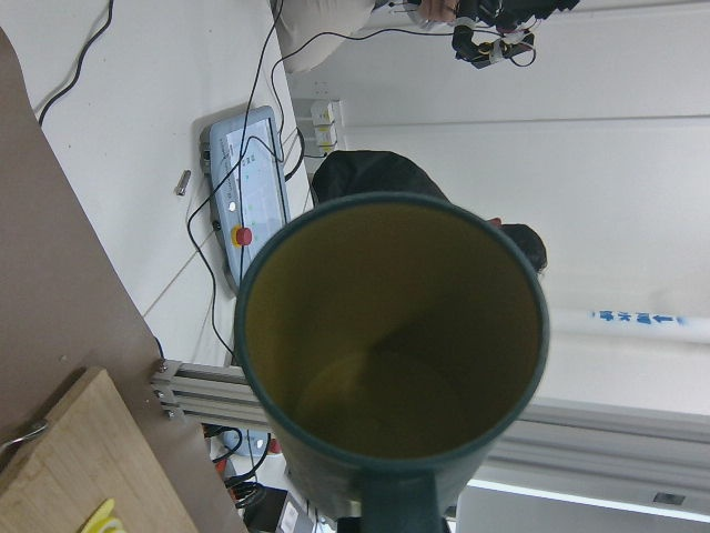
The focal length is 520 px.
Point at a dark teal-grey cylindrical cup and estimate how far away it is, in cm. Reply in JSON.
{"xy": [391, 322], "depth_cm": 17.6}
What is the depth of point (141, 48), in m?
0.647
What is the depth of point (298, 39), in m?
1.058
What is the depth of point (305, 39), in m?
1.065
